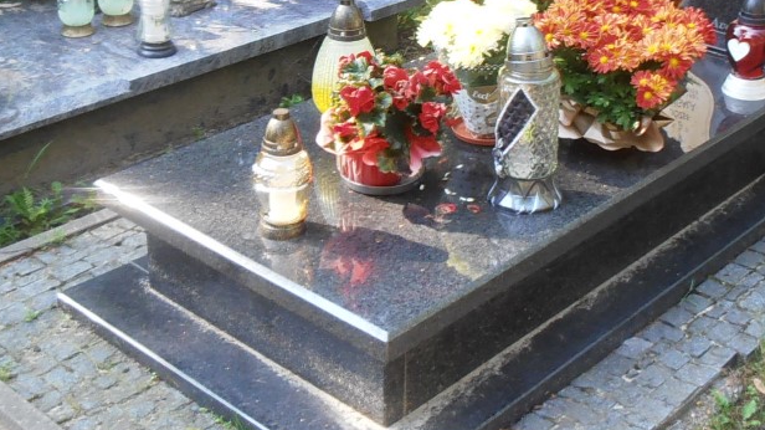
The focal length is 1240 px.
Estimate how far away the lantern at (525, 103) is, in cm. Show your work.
Edges: (525, 18), (524, 213)
True span ≈ 39.1 cm
Span in the image = √((525 − 524)² + (213 − 18)²) = 195 px
Distance from the camera = focal length × true span / span in the image = 1240 × 39.1 / 195 = 248.6 cm
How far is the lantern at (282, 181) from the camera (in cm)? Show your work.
Edges: (277, 107), (292, 237)
True span ≈ 26.0 cm
Span in the image = √((292 − 277)² + (237 − 107)²) = 131 px
Distance from the camera = focal length × true span / span in the image = 1240 × 26.0 / 131 = 246.1 cm
